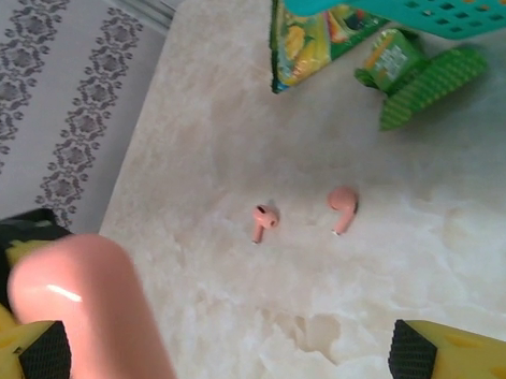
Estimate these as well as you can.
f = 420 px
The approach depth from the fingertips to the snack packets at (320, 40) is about 29 cm.
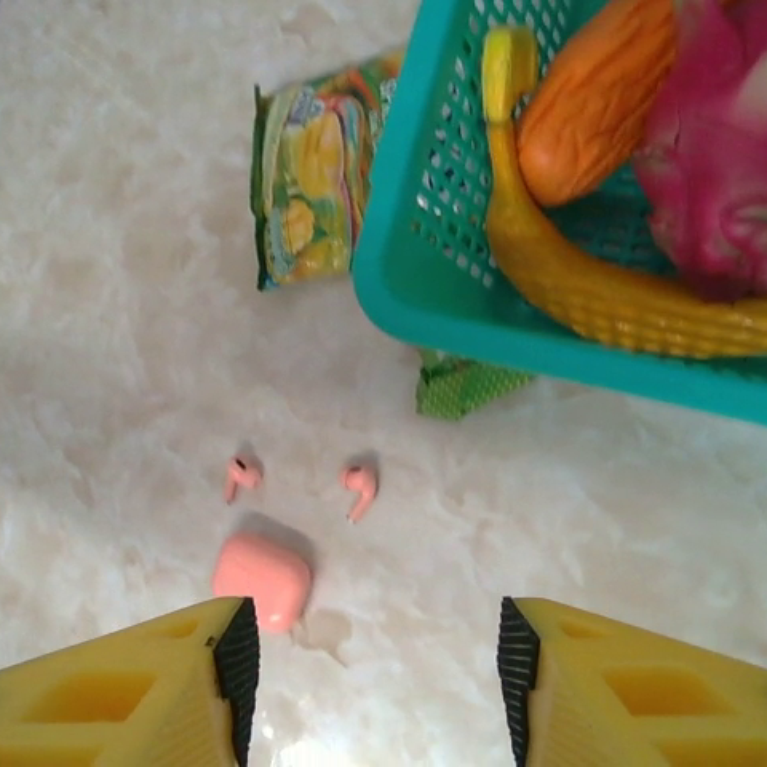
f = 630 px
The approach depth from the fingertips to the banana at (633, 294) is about 20 cm.
